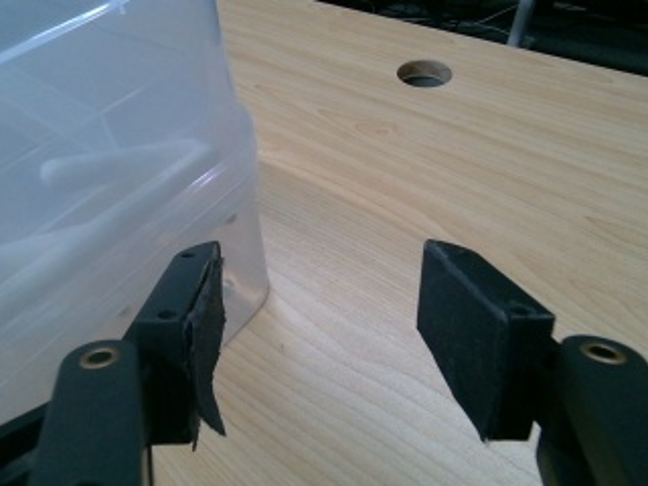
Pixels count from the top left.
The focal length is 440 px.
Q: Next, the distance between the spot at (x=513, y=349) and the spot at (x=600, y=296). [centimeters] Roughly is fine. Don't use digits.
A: twenty-three centimetres
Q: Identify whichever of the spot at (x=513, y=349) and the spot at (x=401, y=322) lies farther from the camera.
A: the spot at (x=401, y=322)
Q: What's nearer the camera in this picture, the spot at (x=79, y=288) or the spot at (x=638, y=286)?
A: the spot at (x=79, y=288)
